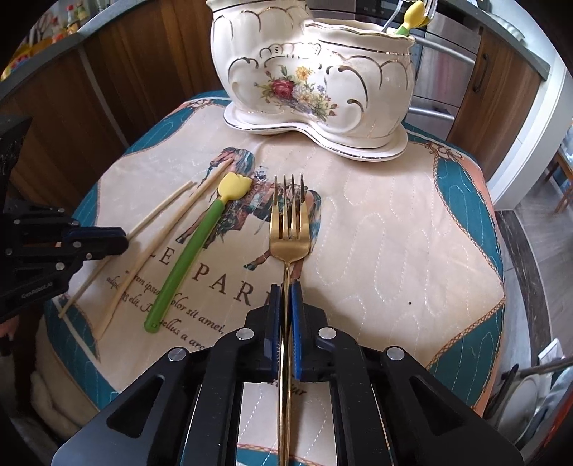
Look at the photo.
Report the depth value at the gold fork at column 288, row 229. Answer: 5.7 inches.
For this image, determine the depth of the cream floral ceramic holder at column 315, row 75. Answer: 4.6 inches.
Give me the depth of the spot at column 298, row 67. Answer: 4.7 inches.
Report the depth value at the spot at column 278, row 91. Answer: 5.7 inches.
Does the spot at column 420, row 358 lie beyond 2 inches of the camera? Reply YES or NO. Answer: YES.
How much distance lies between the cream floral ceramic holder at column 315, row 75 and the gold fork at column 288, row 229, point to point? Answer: 4.2 inches.
